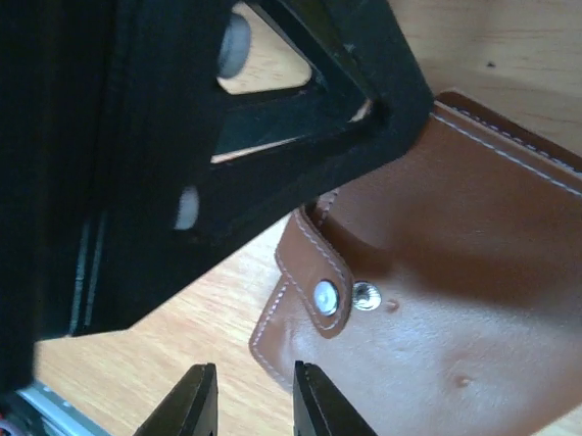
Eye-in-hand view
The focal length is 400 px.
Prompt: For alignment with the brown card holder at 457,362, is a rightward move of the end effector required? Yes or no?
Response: yes

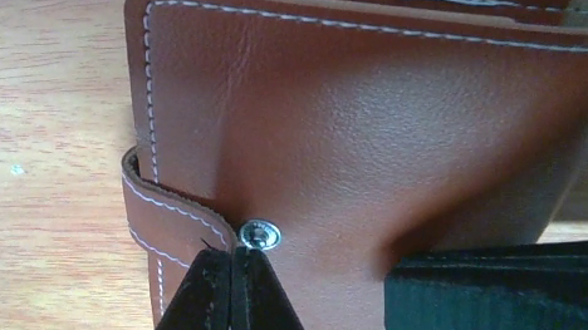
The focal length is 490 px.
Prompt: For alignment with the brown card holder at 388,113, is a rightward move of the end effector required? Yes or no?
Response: yes

